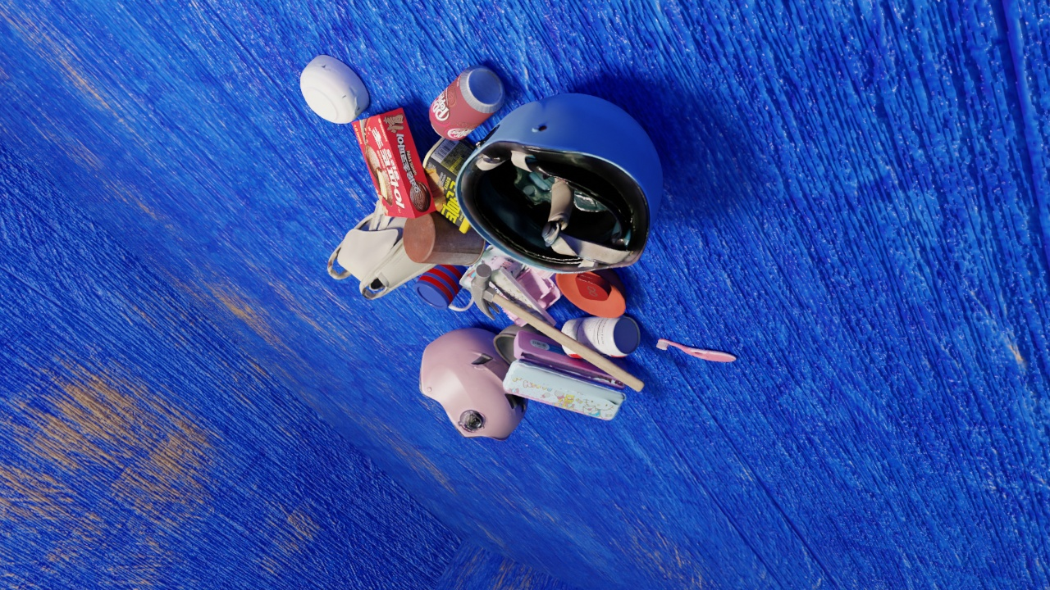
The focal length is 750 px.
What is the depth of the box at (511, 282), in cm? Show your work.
Edges: (459, 281), (556, 321)
Real size parallel to the image plane ~ 18.1 cm
Apparent size = sqrt((556 - 459)**2 + (321 - 281)**2) = 105 px
Distance = focal length * real size / apparent size = 750 * 18.1 / 105 = 129.3 cm
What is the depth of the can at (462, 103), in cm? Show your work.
Edges: (496, 74), (437, 133)
Real size parallel to the image plane ~ 10.9 cm
Apparent size = sqrt((496 - 437)**2 + (133 - 74)**2) = 83 px
Distance = focal length * real size / apparent size = 750 * 10.9 / 83 = 98.5 cm
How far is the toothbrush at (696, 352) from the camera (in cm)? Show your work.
Edges: (656, 343), (735, 360)
Real size parallel to the image plane ~ 12.8 cm
Apparent size = sqrt((735 - 656)**2 + (360 - 343)**2) = 81 px
Distance = focal length * real size / apparent size = 750 * 12.8 / 81 = 118.5 cm
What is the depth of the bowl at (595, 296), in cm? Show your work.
Edges: (558, 288), (624, 288)
Real size parallel to the image plane ~ 10.2 cm
Apparent size = 624 - 558 = 66 px
Distance = focal length * real size / apparent size = 750 * 10.2 / 66 = 115.9 cm
